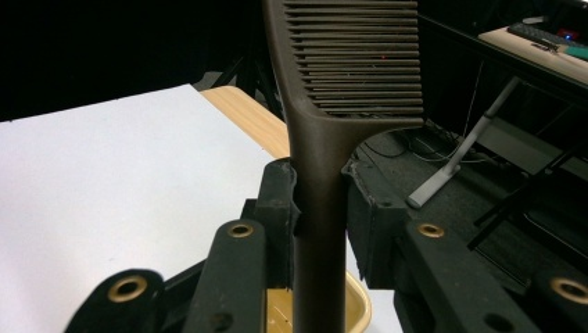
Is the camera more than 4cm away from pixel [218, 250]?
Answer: yes
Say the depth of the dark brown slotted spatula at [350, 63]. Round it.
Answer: It's roughly 10cm from the lens.
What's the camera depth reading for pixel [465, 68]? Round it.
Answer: Approximately 155cm.
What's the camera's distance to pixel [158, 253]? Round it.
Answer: Depth: 29cm.
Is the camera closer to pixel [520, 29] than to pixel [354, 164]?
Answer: no
